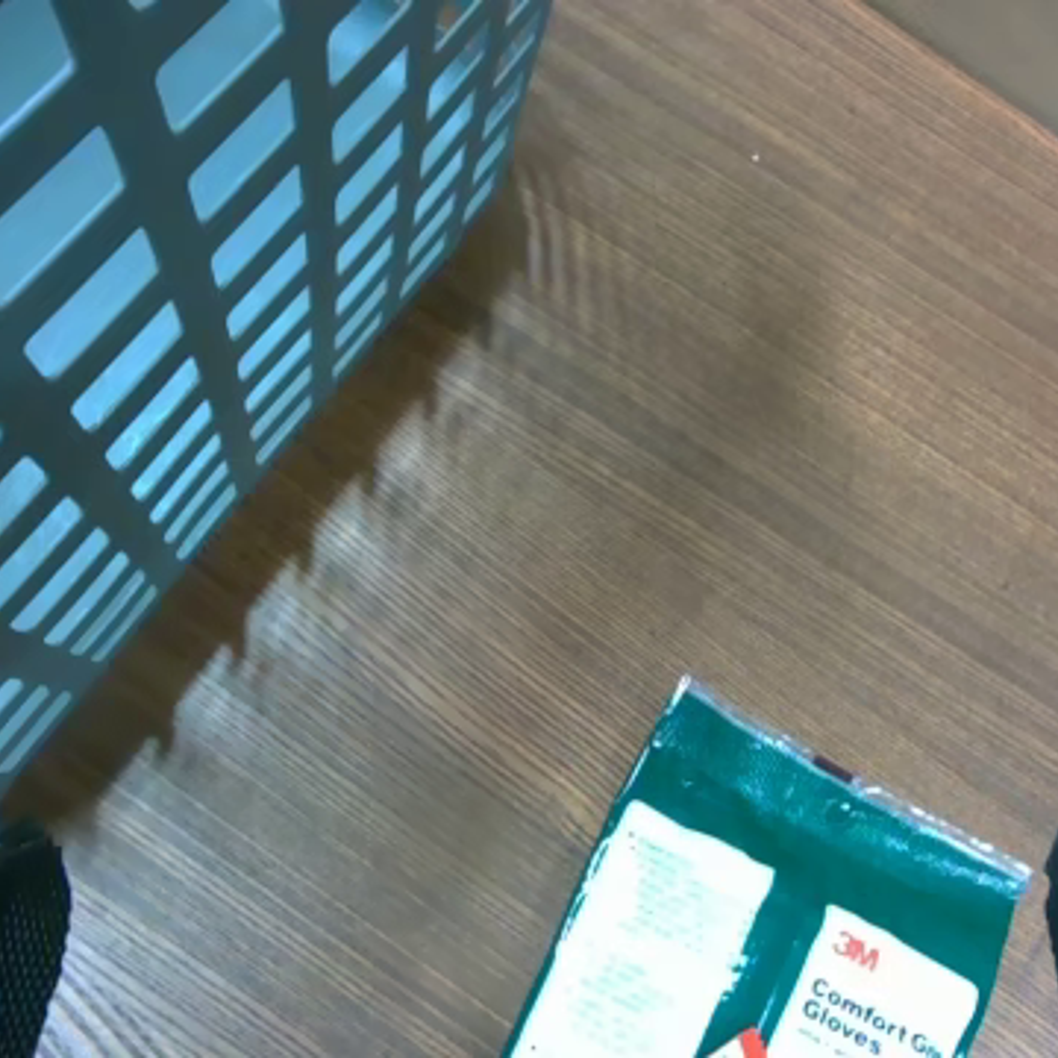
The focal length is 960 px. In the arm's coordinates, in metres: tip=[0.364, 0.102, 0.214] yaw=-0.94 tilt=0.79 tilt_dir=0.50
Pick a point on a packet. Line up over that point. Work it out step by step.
Packet: pixel (786, 924)
Going straight down, the gripper lands at: (469, 861)
Gap right in the image ≈ 0.102 m
Gap up in the image ≈ -0.019 m
Image right, in the arm's axes = (cos(yaw), sin(yaw)) = (cos(-0.94), sin(-0.94)) = (0.590, -0.808)
Image up, in the arm's axes = (-sin(yaw), cos(yaw)) = (0.808, 0.590)
Move = gap right × image right + gap up × image up = 0.102 × (0.590, -0.808) + (-0.019) × (0.808, 0.590) = (0.045, -0.094) m
Target = tip + move = (0.364, 0.102) + (0.045, -0.094) = (0.409, 0.008) m
Length of the move = √(0.045² + (-0.094)²) = 0.104 m
Lined up already (within 0.02 m)? 0.104 ≥ 0.02, so no
